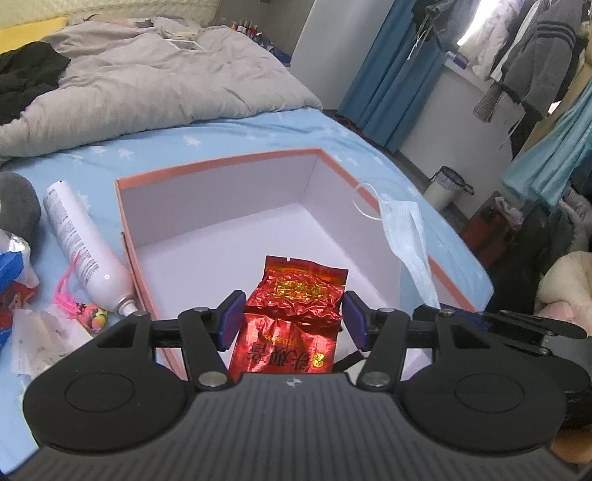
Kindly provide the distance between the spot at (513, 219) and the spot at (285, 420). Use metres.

1.665 metres

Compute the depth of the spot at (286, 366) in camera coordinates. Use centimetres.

12.6 centimetres

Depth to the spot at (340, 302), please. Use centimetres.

14.6 centimetres

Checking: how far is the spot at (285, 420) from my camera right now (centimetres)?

4.7 centimetres

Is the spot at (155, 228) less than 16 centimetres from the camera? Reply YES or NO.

NO

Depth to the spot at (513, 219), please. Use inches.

46.9 inches

